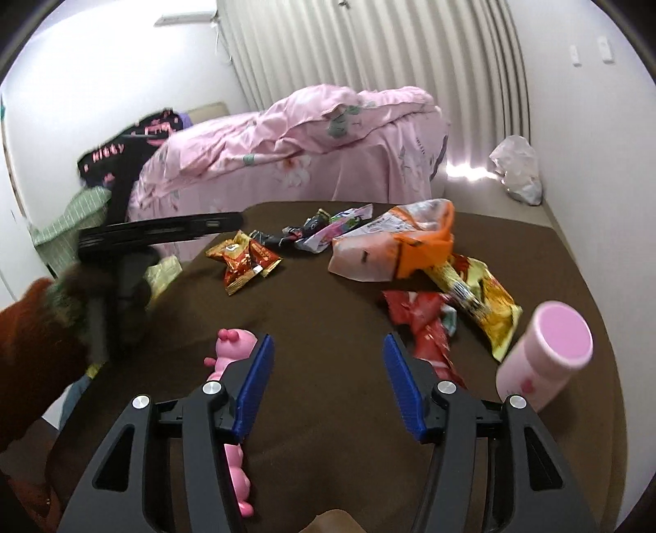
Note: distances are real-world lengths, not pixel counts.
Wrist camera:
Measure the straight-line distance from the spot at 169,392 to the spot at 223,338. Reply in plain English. In the real scene, the spot at 169,392 and the spot at 223,338 are separated by 8.4 cm, point to point.
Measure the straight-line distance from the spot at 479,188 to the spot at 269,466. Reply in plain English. In the real scene, the spot at 479,188 and the spot at 269,466 are separated by 192.1 cm, point to point.
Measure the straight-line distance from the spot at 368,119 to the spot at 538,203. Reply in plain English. In the real scene, the spot at 368,119 and the spot at 538,203 are separated by 148.0 cm, point to point.
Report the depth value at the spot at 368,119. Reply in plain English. The spot at 368,119 has a depth from the camera of 40.5 cm.
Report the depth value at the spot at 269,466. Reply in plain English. Measured from the camera, the spot at 269,466 is 12.7 cm away.
